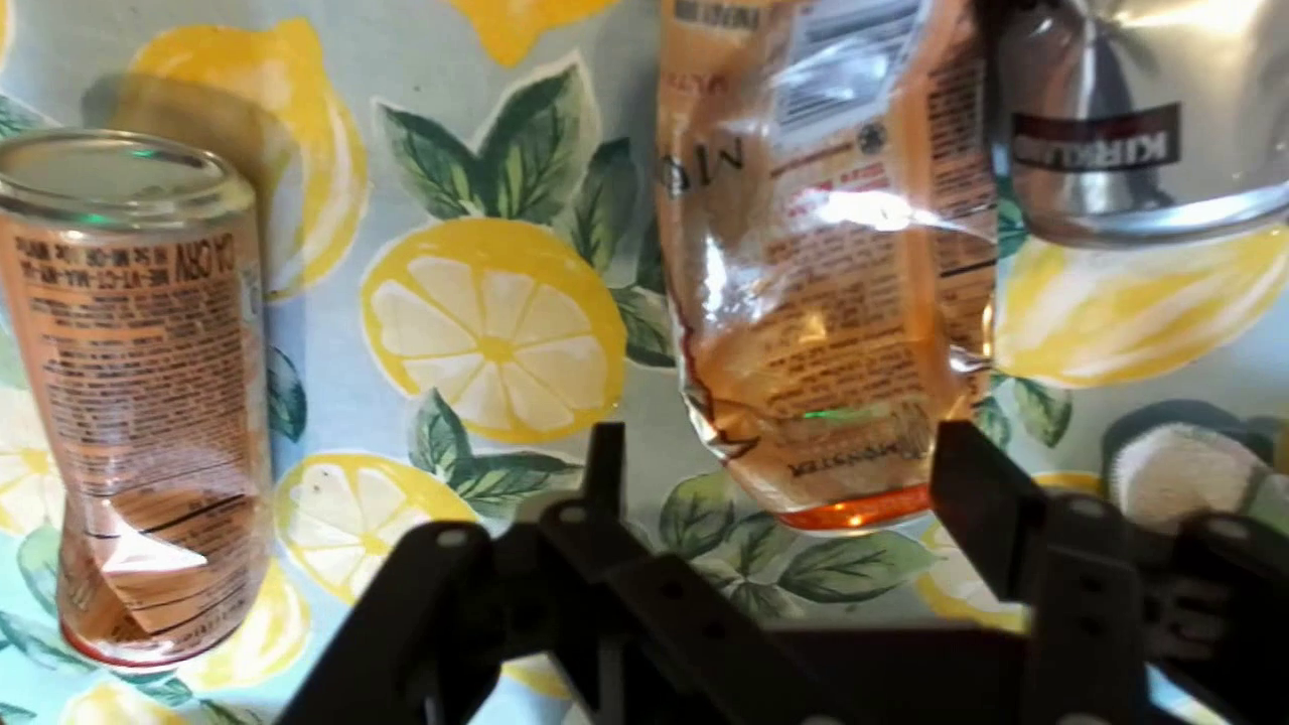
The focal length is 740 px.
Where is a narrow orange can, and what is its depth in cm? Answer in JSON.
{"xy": [127, 207], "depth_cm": 16.3}
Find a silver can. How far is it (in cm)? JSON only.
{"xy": [1143, 82], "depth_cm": 13.8}
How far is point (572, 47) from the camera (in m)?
0.19
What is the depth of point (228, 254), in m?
0.18
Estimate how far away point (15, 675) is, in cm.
31.1
